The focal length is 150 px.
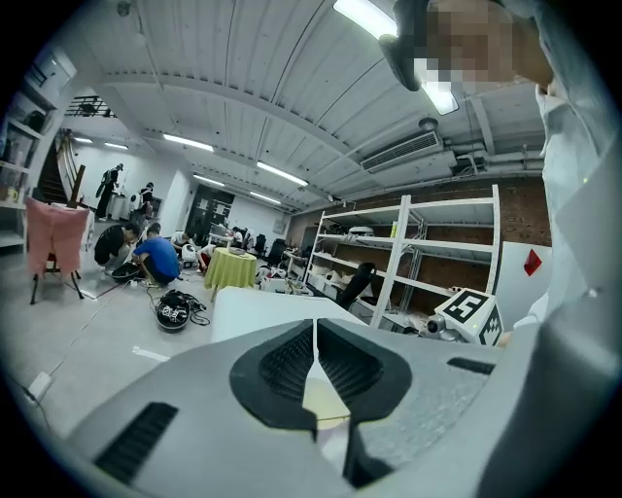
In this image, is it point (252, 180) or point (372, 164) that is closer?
point (372, 164)

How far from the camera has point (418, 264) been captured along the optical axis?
6.074ft

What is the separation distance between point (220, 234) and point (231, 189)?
224.2 centimetres

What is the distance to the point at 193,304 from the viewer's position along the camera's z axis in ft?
4.852

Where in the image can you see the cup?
[325, 401]

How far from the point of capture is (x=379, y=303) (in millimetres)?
1600

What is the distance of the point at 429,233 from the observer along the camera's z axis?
72.21 inches

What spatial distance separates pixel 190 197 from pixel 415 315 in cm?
717.1

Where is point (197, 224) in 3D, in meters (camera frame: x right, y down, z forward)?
(-3.403, -0.700, 3.681)

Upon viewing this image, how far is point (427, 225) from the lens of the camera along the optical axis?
1.855 meters

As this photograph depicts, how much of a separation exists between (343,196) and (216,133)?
3681 mm

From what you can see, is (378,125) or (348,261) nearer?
(378,125)

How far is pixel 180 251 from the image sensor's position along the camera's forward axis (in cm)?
245.7

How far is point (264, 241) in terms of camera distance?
5470 millimetres

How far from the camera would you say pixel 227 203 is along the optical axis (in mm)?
4951

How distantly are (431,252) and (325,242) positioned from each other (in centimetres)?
271.2

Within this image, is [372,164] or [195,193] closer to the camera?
[372,164]

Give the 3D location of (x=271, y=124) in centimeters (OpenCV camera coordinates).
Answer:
(-72.3, -216.6, 209.5)
